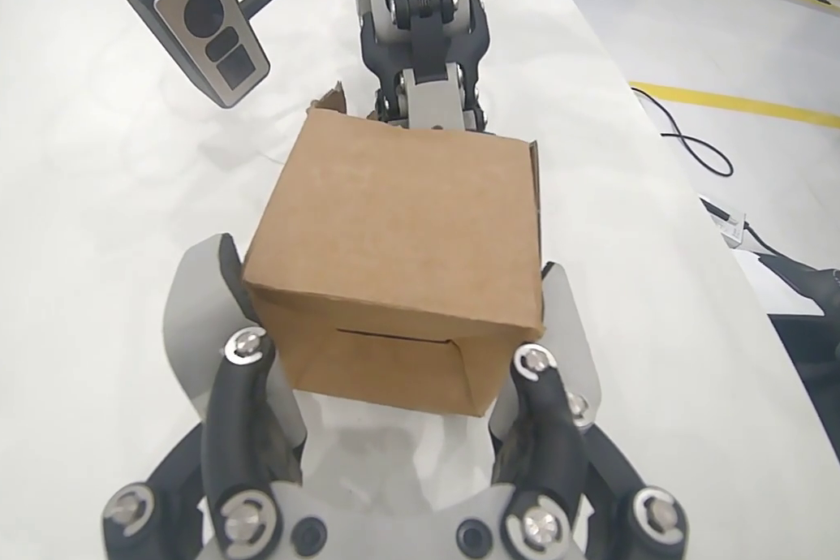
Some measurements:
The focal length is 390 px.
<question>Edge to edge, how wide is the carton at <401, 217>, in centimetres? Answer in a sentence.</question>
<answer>For the carton at <401, 217>, the width is 8.0 centimetres.</answer>
